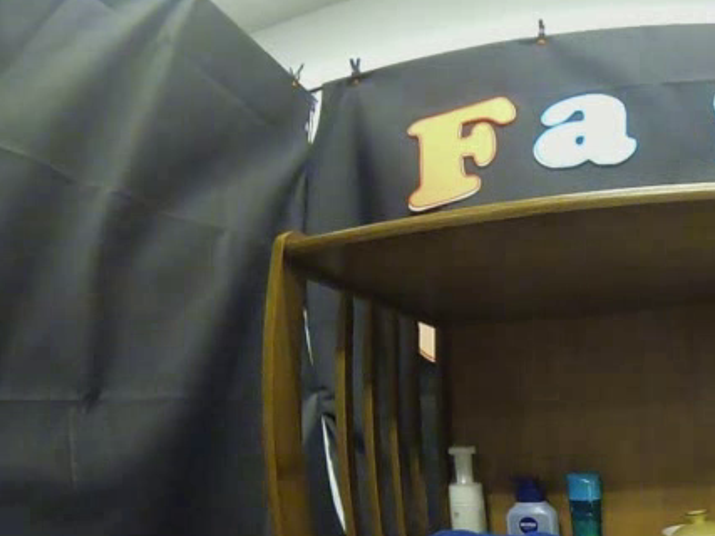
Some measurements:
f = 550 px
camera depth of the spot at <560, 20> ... 163.0 cm.
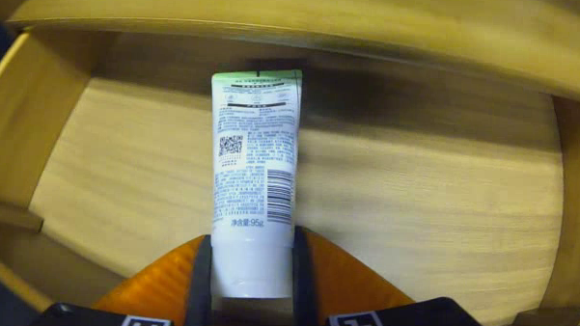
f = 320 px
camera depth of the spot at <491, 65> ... 15.0 cm.
